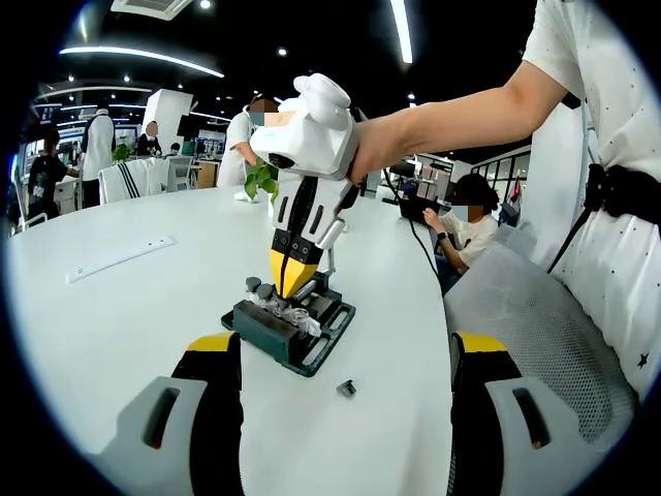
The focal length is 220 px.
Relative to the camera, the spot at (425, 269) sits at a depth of 22.1in.
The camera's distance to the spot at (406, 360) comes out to 9.5in.
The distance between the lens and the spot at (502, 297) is 10.8in.
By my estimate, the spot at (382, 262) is 21.3in from the camera.
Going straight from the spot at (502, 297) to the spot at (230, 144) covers 64.3in.
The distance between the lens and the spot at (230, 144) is 50.2in.
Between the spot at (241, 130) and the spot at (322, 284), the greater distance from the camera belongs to the spot at (241, 130).
